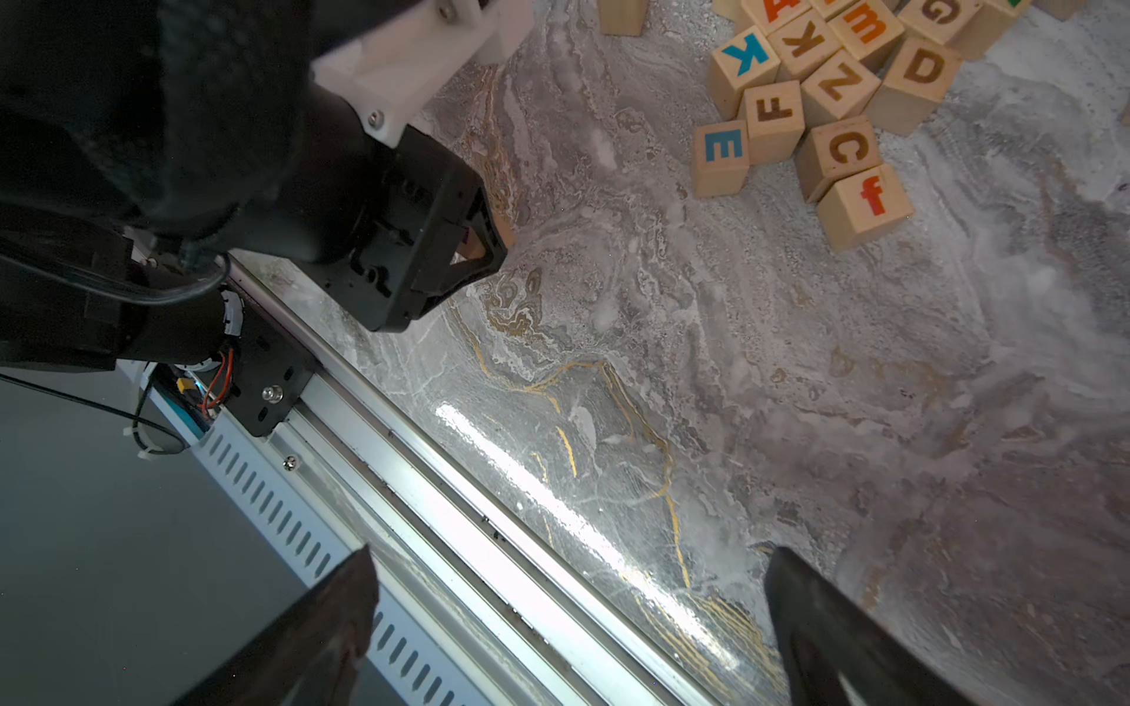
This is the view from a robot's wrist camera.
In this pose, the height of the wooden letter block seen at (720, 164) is 3.0cm.
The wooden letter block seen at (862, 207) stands 3.0cm high.
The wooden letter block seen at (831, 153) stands 3.1cm high.
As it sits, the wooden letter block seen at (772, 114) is 3.1cm tall.
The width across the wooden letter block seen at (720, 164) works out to 3.2cm.
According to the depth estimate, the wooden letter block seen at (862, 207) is 21.3cm from the camera.
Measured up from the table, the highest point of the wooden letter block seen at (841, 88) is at 3.0cm.
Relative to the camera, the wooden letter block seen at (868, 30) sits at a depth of 22.5cm.
